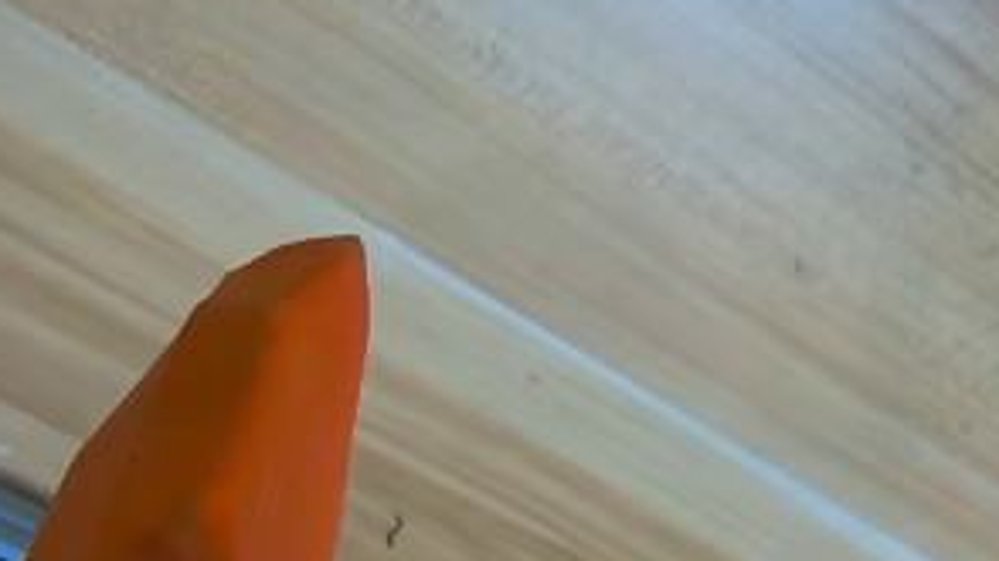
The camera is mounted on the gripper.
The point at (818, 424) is 0 mm above the work surface.
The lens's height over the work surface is 209 mm.
